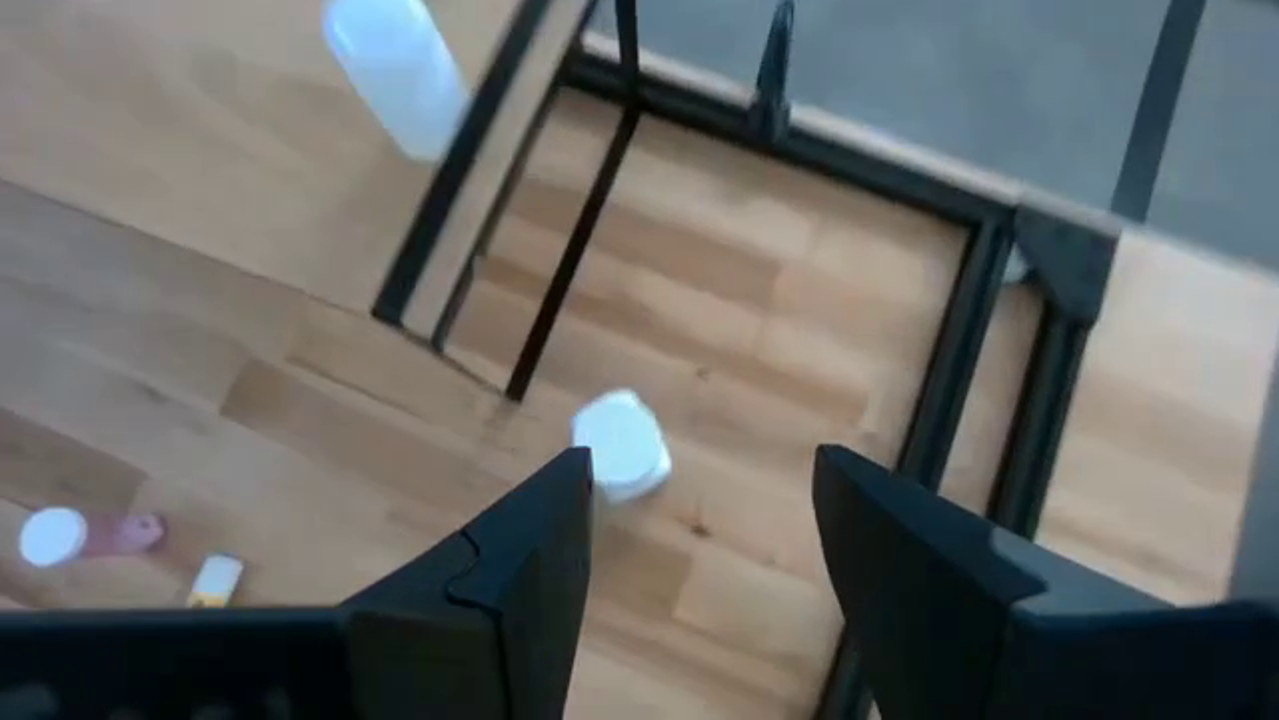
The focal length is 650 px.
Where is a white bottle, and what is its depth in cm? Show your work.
Position in the image: (384, 39)
Edges: (360, 95), (444, 45)
Size in the image = sqrt((444 - 360)^2 + (95 - 45)^2) = 98 px
Real size ≈ 3.2 cm
Distance from the camera = focal length * real size / size in the image = 650 * 3.2 / 98 = 21.2 cm
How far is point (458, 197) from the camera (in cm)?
21.4
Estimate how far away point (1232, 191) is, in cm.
134.3
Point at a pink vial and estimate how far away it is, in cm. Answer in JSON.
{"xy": [64, 537], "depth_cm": 30.5}
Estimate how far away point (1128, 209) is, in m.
1.335
